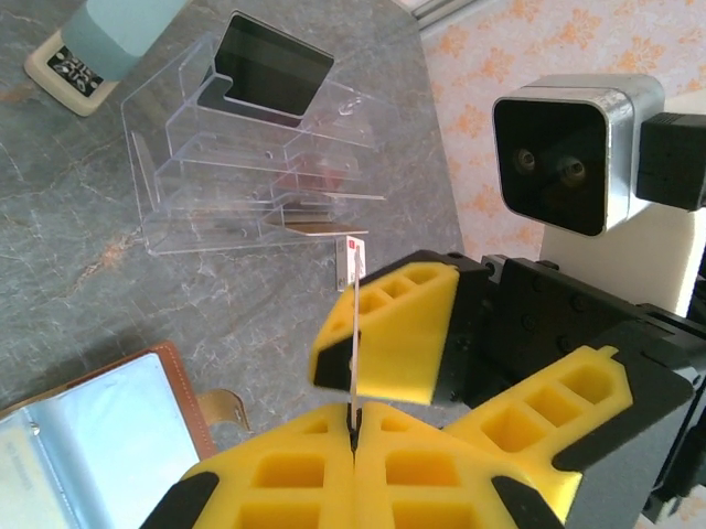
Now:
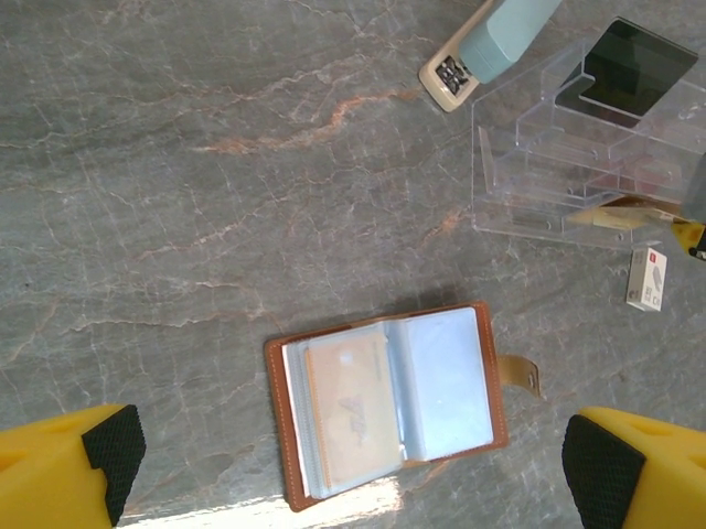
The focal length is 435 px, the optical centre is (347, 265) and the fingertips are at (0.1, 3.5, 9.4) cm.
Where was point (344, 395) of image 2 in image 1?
out of view
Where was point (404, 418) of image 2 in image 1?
[86, 517]
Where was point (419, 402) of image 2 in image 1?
[100, 491]
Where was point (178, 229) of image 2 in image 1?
out of view
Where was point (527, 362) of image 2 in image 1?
[231, 395]
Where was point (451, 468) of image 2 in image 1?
out of view
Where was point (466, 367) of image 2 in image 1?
[158, 422]
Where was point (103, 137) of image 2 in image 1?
out of view
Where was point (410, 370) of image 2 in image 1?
[78, 457]
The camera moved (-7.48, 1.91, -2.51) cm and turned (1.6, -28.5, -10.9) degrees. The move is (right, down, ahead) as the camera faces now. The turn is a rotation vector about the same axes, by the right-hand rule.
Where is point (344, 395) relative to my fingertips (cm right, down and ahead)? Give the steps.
Match in image 1: out of view, so can't triangulate
Depth by eye ≈ 26.9 cm
Right of the camera = (x - centre x) × depth / focal length = (344 - 347) × 26.9 / 435 = -0.2 cm
Down from the camera = (y - centre y) × depth / focal length = (395 - 265) × 26.9 / 435 = 8.0 cm
From the fingertips = (right, down, depth) - fingertips = (-0.2, 8.0, 26.9) - (0.1, 3.5, 9.4) = (-0.3, 4.5, 17.5) cm
Would closing now pinch that exact spot? no
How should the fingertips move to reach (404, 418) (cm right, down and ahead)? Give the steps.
Match in image 1: (86, 517)
Lens distortion: small
Without the rotation = (86, 517) rotated by (-1.6, 28.5, 10.9) degrees = (290, 464)
Disparity in x = 290 - 404 = -114 px
Pixels from centre = 290 - 347 = -57 px
Depth = (focal length × move right - pixels from centre × move ahead) / disparity = (435 × (-7.48) - (-57) × (-2.51)) / (-114) = (-3253.8 - 143.07) / (-114) = -3396.87 / (-114) = 29.8 cm
Right of the camera = (x - centre x) × depth / focal length = (404 - 347) × 29.8 / 435 = 3.9 cm
Down from the camera = (y - centre y) × depth / focal length = (418 - 265) × 29.8 / 435 = 10.5 cm
From the fingertips = (right, down, depth) - fingertips = (3.9, 10.5, 29.8) - (0.1, 3.5, 9.4) = (3.8, 7.0, 20.4) cm
Would closing now pinch that exact spot? no
